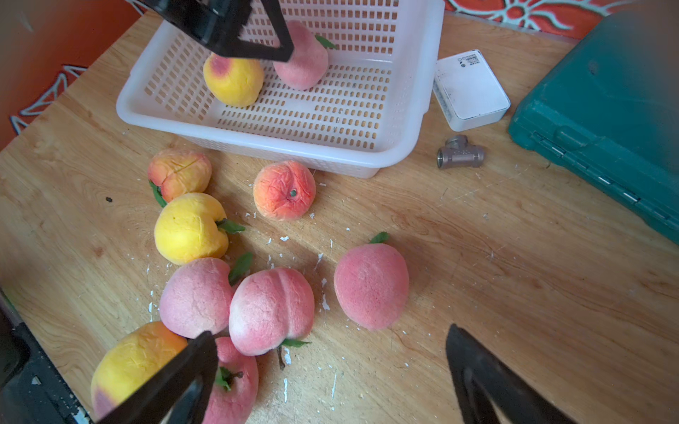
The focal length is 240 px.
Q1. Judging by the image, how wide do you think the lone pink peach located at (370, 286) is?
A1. Maybe 0.07 m.

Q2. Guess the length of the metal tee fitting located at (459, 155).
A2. It comes to about 0.05 m.

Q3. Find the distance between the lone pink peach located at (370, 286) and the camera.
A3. Close to 0.21 m.

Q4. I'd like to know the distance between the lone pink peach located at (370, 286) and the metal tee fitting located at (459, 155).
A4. 0.19 m

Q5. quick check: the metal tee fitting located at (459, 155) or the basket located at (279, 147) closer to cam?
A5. The basket is closer.

